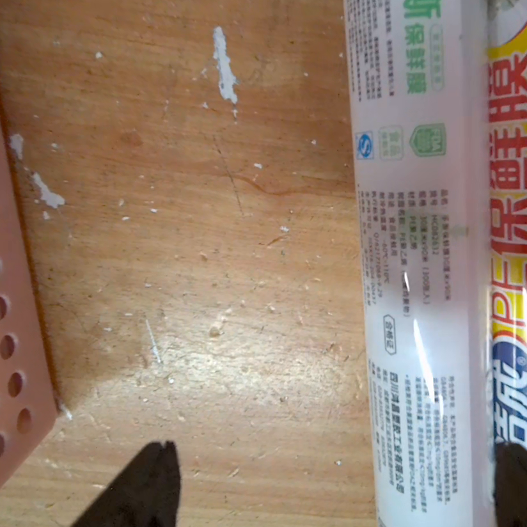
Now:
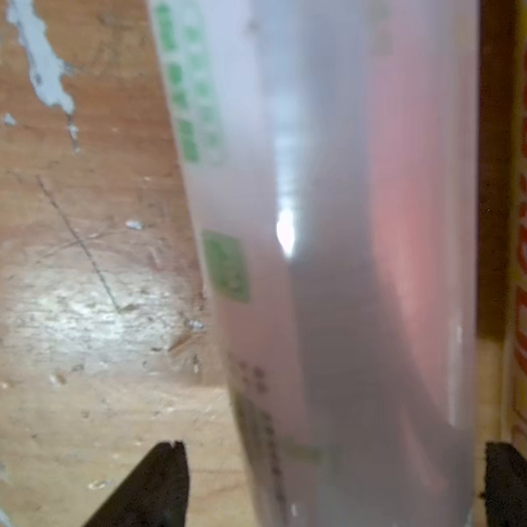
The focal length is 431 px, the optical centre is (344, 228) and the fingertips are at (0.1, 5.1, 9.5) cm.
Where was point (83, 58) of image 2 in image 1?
[245, 76]
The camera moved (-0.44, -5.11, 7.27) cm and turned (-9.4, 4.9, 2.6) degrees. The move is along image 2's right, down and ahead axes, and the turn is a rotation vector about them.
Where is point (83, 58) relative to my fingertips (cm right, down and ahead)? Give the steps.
Same point in image 1: (245, 76)
Lens distortion: small
Corrected for the turn = (245, 76) rotated by (9.4, -4.9, -2.6) degrees = (187, -8)
Disparity in x = 187 - 83 = 104 px
Pixels from centre = 187 - 344 = -157 px
Depth = (focal length * move right - pixels from centre * move ahead) / disparity = (431 * (-0.44) - (-157) * 7.27) / 104 = (-189.64 - (-1141.39)) / 104 = 951.75 / 104 = 9.2 cm
Right of the camera ≈ -5.5 cm
Down from the camera ≈ -3.3 cm
Offset = (right, down, depth) - fingertips = (-5.5, -3.3, 9.2) - (0.1, 5.1, 9.5) = (-5.6, -8.4, -0.3) cm
Between the fingers? no
